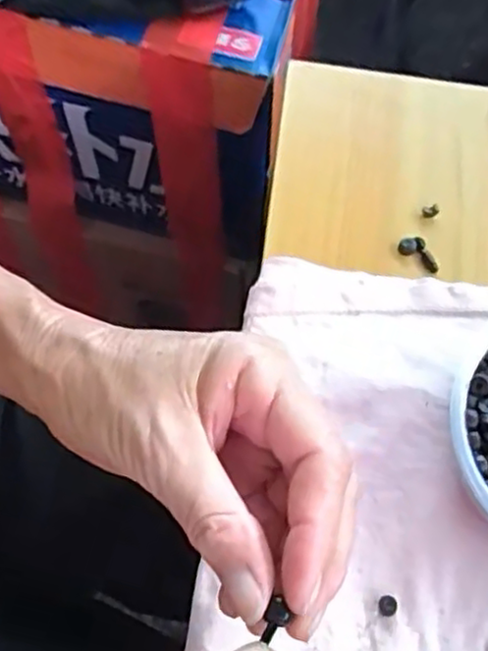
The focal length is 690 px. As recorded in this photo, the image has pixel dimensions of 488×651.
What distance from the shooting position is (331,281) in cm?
33.3

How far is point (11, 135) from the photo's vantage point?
586 mm

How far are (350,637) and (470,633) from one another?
50mm

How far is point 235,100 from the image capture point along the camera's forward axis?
1.612ft

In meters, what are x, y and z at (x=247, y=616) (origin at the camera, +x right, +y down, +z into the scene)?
(0.001, 0.086, 0.192)

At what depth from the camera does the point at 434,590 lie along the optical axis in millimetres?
264

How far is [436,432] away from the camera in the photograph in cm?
29.7

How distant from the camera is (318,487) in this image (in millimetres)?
194

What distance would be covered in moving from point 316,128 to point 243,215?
189 millimetres

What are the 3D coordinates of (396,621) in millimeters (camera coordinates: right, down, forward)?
(61, 118, 255)

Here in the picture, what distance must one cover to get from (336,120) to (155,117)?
168mm

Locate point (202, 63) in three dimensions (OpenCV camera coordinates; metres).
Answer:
(-0.024, -0.156, 0.475)

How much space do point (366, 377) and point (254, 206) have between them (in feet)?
0.971

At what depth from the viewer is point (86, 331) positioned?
242 mm

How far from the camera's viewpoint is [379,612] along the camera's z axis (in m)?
0.258

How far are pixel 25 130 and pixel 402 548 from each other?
44.9 cm

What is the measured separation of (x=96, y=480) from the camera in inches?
14.77
